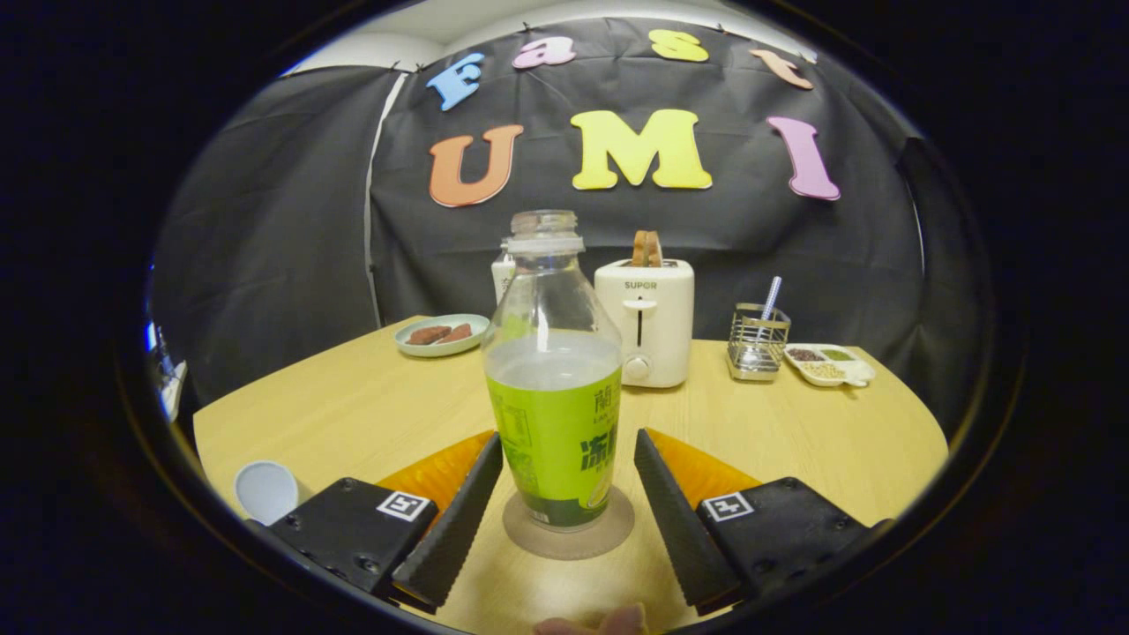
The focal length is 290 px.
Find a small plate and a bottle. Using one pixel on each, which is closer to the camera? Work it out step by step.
Small plate: at (460, 318), depth: about 62.9 cm
Bottle: at (550, 338), depth: about 11.0 cm
Comparison: 11.0 < 62.9
Closer to the camera: bottle
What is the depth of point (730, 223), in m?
0.531
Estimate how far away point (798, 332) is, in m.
0.528
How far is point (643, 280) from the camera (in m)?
0.316
